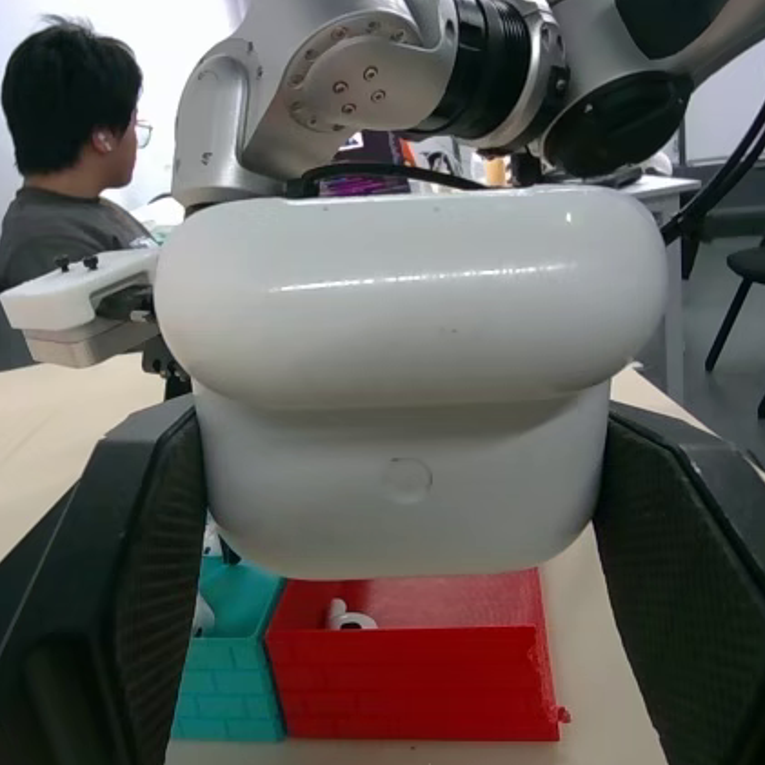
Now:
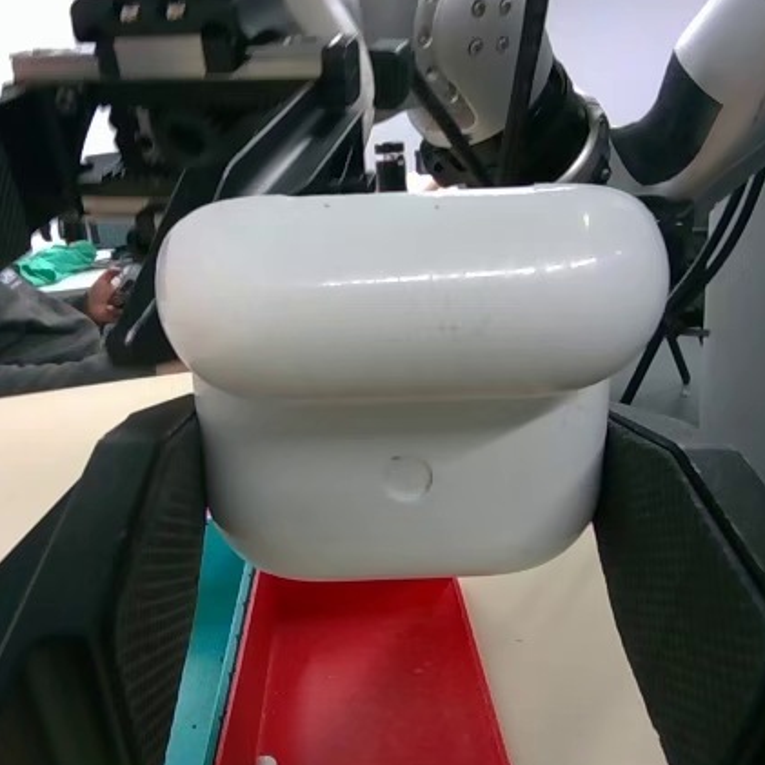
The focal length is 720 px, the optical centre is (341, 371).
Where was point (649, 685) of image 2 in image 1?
on the gripper
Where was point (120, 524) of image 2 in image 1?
on the gripper
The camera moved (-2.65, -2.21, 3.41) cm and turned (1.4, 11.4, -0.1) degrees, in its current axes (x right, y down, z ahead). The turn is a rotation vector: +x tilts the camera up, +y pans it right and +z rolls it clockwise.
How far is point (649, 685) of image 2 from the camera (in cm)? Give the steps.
Match in image 1: it moves with the camera, so can't triangulate
Depth ~ 7.7 cm
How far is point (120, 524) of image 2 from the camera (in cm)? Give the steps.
Match in image 1: it moves with the camera, so can't triangulate
Depth ~ 6.7 cm
